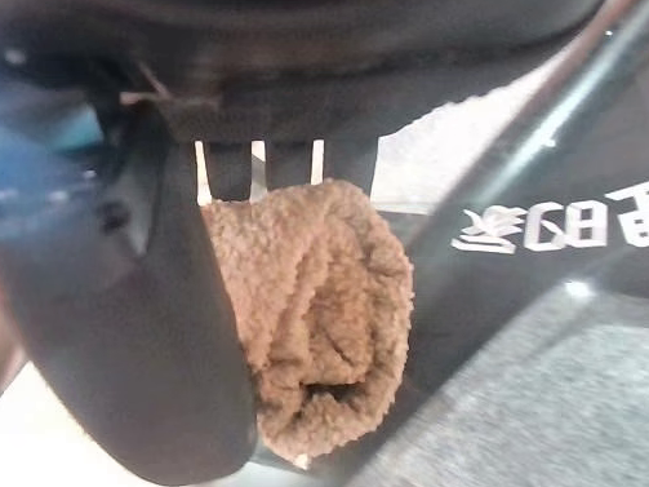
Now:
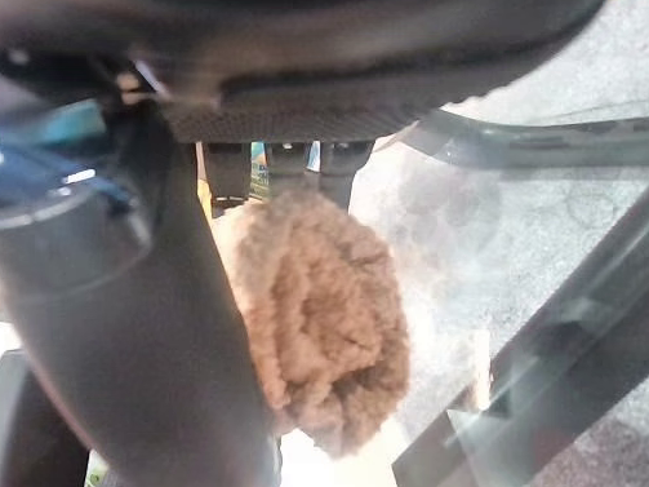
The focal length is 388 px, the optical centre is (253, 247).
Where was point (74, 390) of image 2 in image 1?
moved
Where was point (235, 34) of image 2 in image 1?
on the gripper
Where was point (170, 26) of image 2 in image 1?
on the gripper
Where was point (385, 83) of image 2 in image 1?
on the gripper
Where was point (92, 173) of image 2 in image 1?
moved
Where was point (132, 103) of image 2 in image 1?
on the gripper
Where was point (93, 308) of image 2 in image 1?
moved
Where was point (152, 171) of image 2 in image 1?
on the gripper
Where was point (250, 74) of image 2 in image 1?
on the gripper
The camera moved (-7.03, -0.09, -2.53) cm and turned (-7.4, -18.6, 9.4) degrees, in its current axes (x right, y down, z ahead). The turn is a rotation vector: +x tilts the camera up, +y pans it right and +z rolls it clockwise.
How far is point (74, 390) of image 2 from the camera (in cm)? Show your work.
Match in image 1: it moved, so can't triangulate
Depth ≈ 7.0 cm
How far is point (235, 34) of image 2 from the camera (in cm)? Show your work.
Match in image 1: it moves with the camera, so can't triangulate
Depth ≈ 5.0 cm
